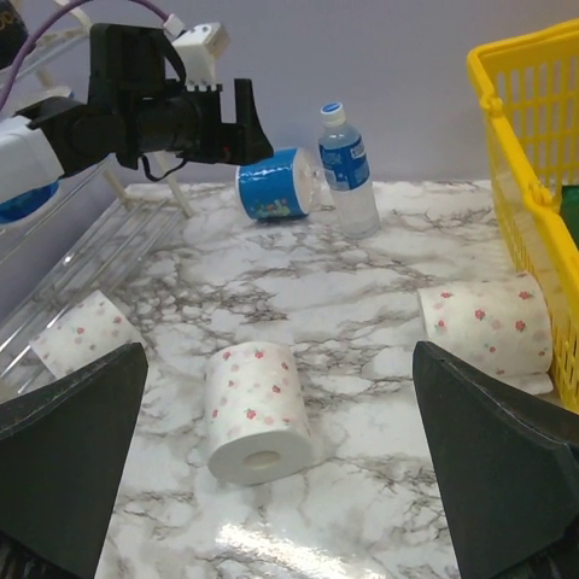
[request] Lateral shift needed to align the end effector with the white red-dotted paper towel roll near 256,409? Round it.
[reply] 3 cm to the left.
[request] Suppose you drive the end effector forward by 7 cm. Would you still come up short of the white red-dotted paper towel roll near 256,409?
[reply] Yes
